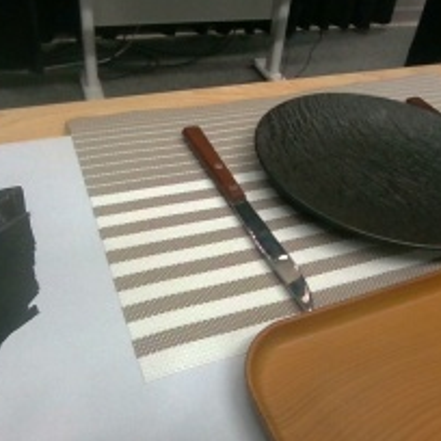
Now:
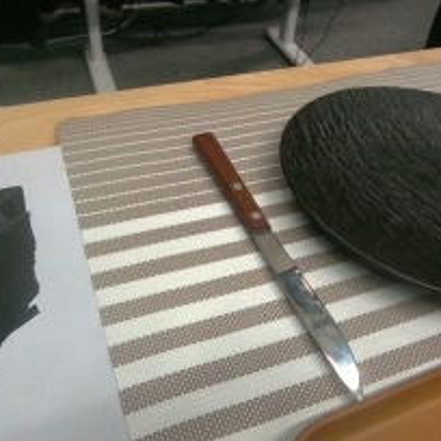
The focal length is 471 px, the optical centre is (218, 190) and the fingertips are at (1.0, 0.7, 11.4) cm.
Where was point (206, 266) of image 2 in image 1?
[192, 224]
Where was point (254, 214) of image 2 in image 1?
[233, 186]
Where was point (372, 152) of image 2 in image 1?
[332, 143]
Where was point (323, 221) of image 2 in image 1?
[290, 191]
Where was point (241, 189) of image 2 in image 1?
[222, 168]
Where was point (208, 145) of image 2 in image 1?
[196, 136]
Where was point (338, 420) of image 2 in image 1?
[288, 324]
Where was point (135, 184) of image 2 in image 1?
[133, 165]
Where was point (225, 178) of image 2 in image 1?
[209, 160]
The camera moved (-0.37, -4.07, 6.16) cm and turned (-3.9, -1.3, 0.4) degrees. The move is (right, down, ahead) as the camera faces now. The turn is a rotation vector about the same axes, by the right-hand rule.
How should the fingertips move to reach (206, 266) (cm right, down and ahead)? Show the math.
Same point in image 1: (192, 224)
Lens distortion: small
Without the rotation = (192, 224) rotated by (3.9, 1.3, -0.4) degrees = (203, 192)
Disparity in y = 192 - 266 = -74 px
Pixels from centre = 192 - 190 = 2 px
Depth = (focal length * move down - pixels from centre * move ahead) / disparity = (471 * (-4.07) - 2 * 6.16) / (-74) = (-1916.97 - 12.32) / (-74) = -1929.29 / (-74) = 26.1 cm
Right of the camera = (x - centre x) * depth / focal length = (206 - 218) * 26.1 / 471 = -0.7 cm
Down from the camera = (y - centre y) * depth / focal length = (266 - 190) * 26.1 / 471 = 4.2 cm
Offset = (right, down, depth) - fingertips = (-0.7, 4.2, 26.1) - (1.0, 0.7, 11.4) = (-1.7, 3.5, 14.7) cm
Between the fingers? no
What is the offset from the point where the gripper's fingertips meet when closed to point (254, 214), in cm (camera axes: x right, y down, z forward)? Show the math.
Same point in image 1: (233, 186)
Lens distortion: small
Without the rotation = (233, 186) rotated by (3.9, 1.3, -0.4) degrees = (244, 154)
Disparity in y = 154 - 214 = -60 px
Pixels from centre = 154 - 190 = -36 px
Depth = (focal length * move down - pixels from centre * move ahead) / disparity = (471 * (-4.07) - (-36) * 6.16) / (-60) = (-1916.97 - (-221.76)) / (-60) = -1695.21 / (-60) = 28.3 cm
Right of the camera = (x - centre x) * depth / focal length = (254 - 218) * 28.3 / 471 = 2.2 cm
Down from the camera = (y - centre y) * depth / focal length = (214 - 190) * 28.3 / 471 = 1.4 cm
Offset = (right, down, depth) - fingertips = (2.2, 1.4, 28.3) - (1.0, 0.7, 11.4) = (1.2, 0.7, 16.9) cm
Between the fingers? no
